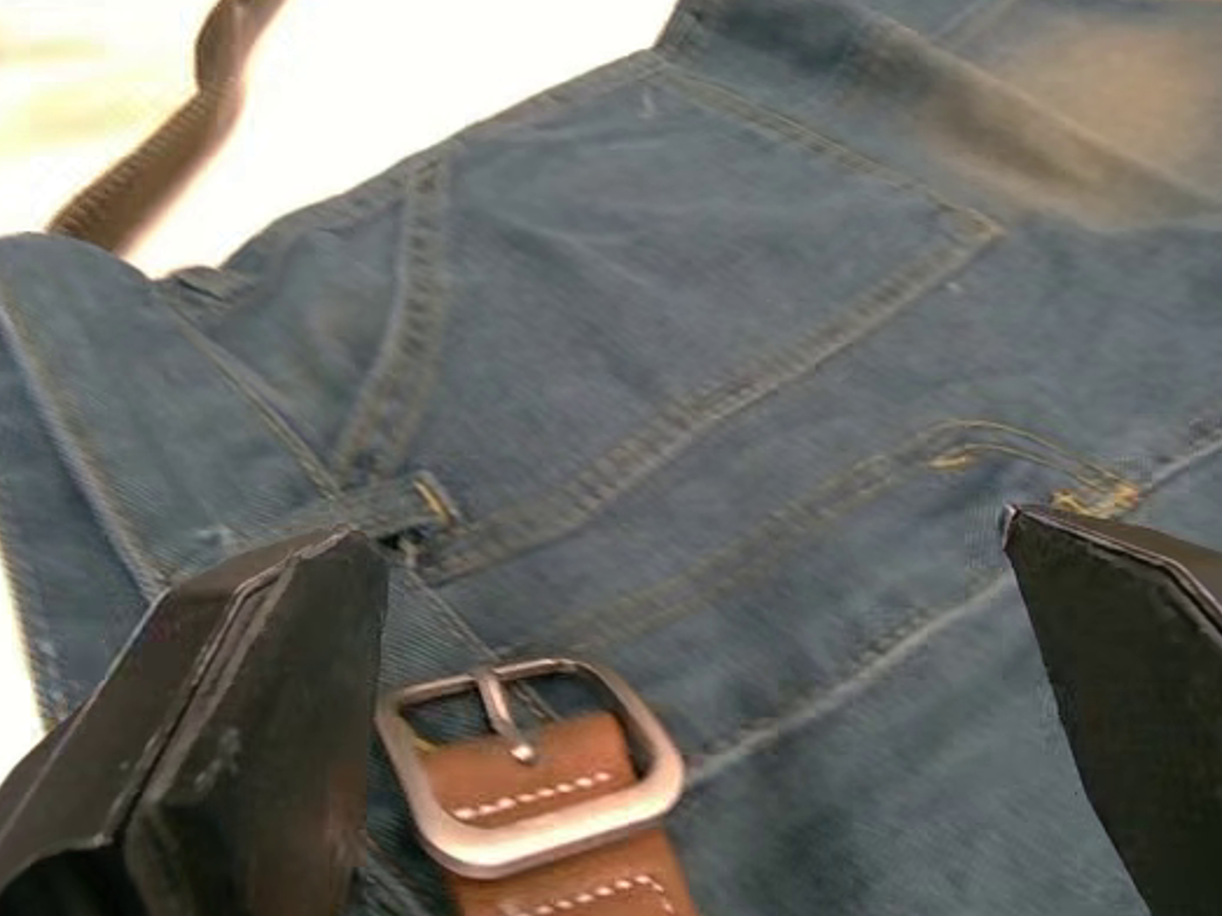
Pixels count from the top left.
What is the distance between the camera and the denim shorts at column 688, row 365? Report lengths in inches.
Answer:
Approximately 9.2 inches.
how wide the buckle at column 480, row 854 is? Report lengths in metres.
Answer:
0.039 metres or so.
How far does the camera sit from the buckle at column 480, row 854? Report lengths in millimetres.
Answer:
119 millimetres or so.
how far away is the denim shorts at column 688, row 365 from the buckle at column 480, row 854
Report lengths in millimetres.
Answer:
Roughly 142 millimetres in a straight line.
